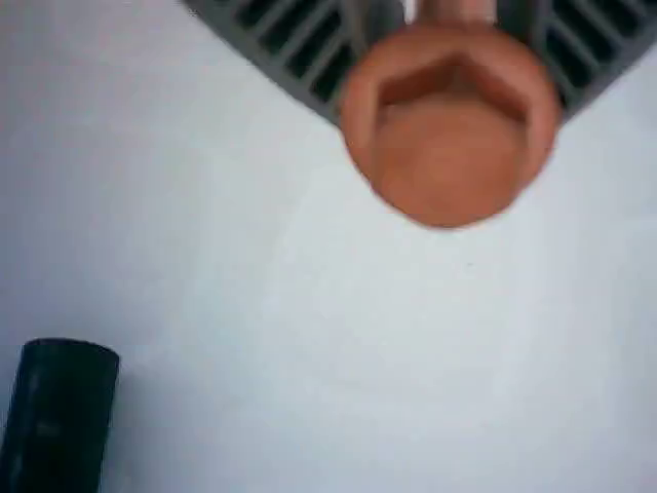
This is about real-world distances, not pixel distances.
distance the spot at (515, 350) to the spot at (237, 342) - 0.146 meters.
distance the spot at (188, 299) to the spot at (522, 452) - 0.203 meters.
distance the spot at (61, 89) to the spot at (256, 432) - 0.200 meters.
depth reading for the spot at (188, 299) - 0.239 meters.
